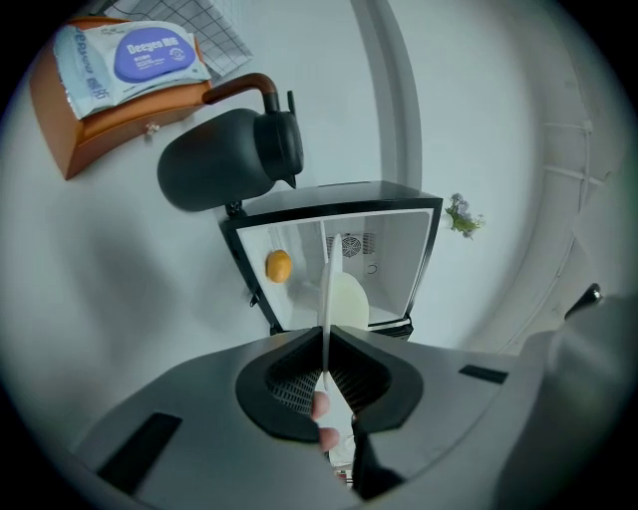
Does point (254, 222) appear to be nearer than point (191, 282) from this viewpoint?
No

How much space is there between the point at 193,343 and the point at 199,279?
116 mm

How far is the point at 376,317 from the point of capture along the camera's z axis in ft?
1.571

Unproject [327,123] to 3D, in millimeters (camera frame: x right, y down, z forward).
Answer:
(32, -674, 630)

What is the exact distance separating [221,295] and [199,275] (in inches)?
2.92

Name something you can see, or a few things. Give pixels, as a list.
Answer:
- plate (328,290)

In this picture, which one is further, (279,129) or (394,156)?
(394,156)

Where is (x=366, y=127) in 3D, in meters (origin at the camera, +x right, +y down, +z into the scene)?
(0.238, -0.671, 0.638)

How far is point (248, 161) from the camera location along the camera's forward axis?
158 mm

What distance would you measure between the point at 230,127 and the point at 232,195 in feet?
0.322

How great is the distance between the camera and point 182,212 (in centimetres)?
20.3

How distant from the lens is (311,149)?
69.4cm

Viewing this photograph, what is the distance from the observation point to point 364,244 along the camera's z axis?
1.821ft

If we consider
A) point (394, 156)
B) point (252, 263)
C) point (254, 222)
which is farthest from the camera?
point (394, 156)

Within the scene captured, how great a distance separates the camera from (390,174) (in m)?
0.759

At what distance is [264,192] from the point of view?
0.224 m

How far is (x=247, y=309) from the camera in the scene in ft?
1.251

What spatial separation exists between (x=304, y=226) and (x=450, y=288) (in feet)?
4.084
